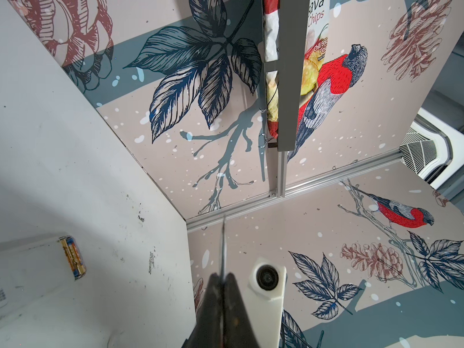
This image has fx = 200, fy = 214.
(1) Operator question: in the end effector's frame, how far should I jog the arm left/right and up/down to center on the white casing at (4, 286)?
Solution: Move the gripper 17.5 cm left and 6.3 cm down.
